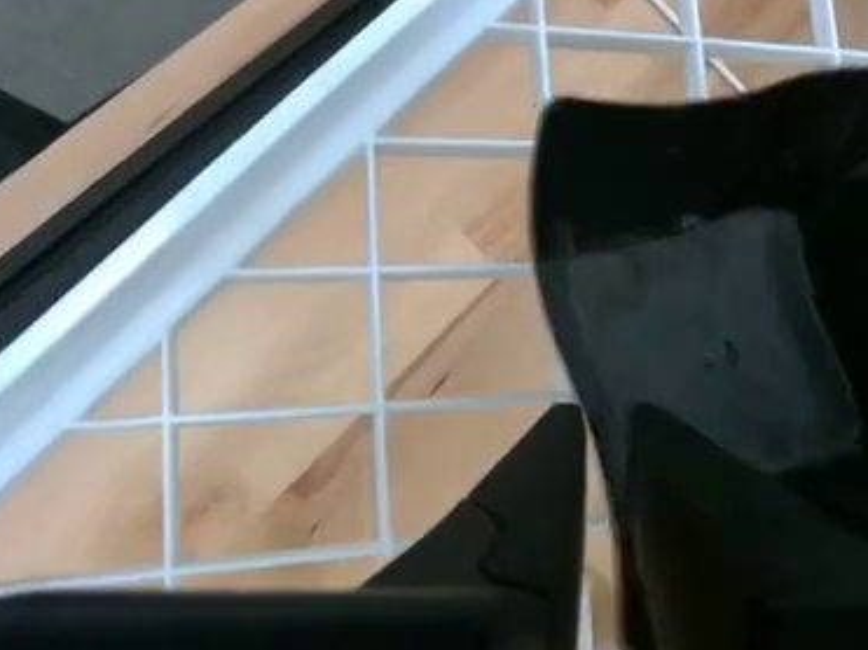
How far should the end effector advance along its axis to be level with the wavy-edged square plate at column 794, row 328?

1.3 cm

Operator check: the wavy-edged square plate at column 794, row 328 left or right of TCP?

right

